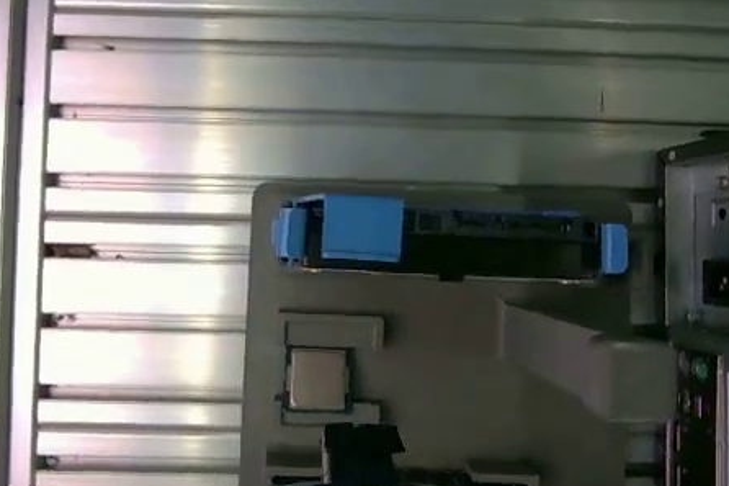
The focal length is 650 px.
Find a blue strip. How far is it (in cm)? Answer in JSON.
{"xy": [615, 233], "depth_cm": 20.9}
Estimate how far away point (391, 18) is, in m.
0.383
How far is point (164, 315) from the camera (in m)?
0.370
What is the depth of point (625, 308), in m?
0.370
